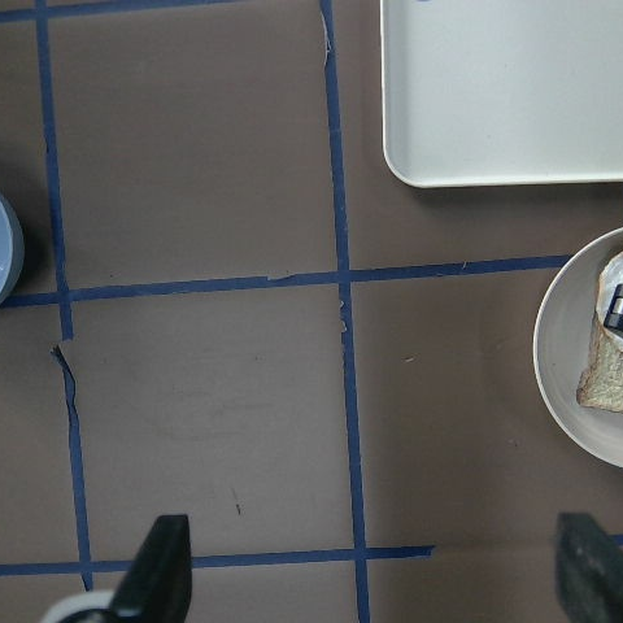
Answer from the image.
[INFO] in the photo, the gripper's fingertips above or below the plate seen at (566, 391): below
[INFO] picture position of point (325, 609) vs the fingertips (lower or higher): lower
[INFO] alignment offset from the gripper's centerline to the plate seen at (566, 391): right: 187 mm, then down: 44 mm
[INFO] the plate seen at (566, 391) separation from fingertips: 387 mm
